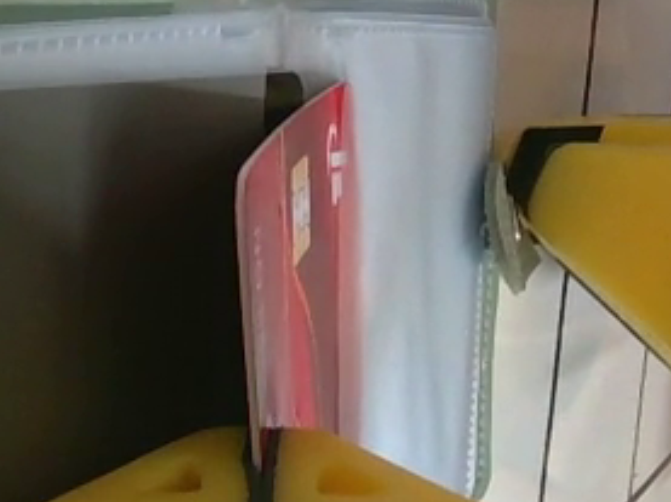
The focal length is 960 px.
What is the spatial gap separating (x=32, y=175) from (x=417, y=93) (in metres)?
0.070

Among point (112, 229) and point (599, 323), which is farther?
point (599, 323)

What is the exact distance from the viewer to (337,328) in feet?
0.412

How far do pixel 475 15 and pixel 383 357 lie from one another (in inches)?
2.15

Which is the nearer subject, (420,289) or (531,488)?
(420,289)

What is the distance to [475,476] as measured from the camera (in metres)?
0.182

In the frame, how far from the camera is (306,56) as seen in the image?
0.374 feet

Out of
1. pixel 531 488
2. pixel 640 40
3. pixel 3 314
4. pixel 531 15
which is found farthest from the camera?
pixel 640 40

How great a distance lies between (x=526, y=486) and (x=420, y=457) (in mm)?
95

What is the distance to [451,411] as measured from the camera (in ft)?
0.547

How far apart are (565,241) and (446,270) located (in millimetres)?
21

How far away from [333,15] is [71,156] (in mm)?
46

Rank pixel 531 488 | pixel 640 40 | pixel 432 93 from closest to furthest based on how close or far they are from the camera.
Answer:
pixel 432 93 < pixel 531 488 < pixel 640 40

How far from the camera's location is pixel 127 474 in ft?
0.270

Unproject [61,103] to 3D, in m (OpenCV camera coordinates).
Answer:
(-0.025, -0.013, 0.083)

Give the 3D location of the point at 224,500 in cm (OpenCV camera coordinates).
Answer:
(-0.9, 1.9, 7.8)

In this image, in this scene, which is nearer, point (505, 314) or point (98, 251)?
point (98, 251)

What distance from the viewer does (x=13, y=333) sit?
0.084m

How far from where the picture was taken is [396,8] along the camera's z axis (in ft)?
0.438

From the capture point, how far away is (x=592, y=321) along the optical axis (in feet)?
0.906

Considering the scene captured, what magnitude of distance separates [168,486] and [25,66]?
37 mm

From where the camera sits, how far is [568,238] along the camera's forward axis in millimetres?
161

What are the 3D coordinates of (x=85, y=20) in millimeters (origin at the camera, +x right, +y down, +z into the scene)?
(-23, -21, 85)
